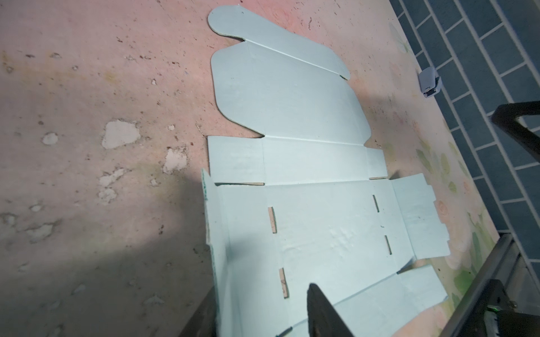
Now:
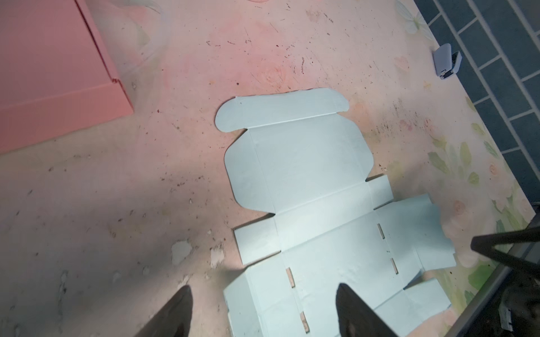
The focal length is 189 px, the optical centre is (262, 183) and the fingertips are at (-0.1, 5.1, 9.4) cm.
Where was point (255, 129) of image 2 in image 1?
[254, 45]
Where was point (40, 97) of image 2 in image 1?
out of view
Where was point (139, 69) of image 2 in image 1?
out of view
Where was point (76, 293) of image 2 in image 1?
out of view
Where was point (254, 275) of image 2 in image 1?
[226, 200]
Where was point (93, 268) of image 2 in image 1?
out of view
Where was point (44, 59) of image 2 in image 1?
out of view
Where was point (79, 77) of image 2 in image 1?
out of view
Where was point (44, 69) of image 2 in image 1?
out of view
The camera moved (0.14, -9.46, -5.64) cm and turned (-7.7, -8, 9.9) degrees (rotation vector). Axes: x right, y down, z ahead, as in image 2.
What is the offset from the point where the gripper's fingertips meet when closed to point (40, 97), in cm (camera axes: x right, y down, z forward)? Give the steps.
Same point in image 1: out of view, so can't triangulate
Depth ≈ 14.5 cm
Right of the camera ≈ -17.0 cm
Down from the camera ≈ -6.3 cm
From the fingertips = (right, down, depth) - fingertips = (-17.0, -6.3, 14.5) - (-0.1, 5.1, 9.4) = (-16.9, -11.4, 5.1) cm
Is that point where the fingertips would close? no
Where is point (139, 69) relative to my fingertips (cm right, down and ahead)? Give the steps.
Same point in image 1: out of view, so can't triangulate
Depth ≈ 21.5 cm
Right of the camera ≈ -14.0 cm
Down from the camera ≈ -12.2 cm
From the fingertips = (right, down, depth) - fingertips = (-14.0, -12.2, 21.5) - (-0.1, 5.1, 9.4) = (-13.9, -17.3, 12.1) cm
Is that point where the fingertips would close? no
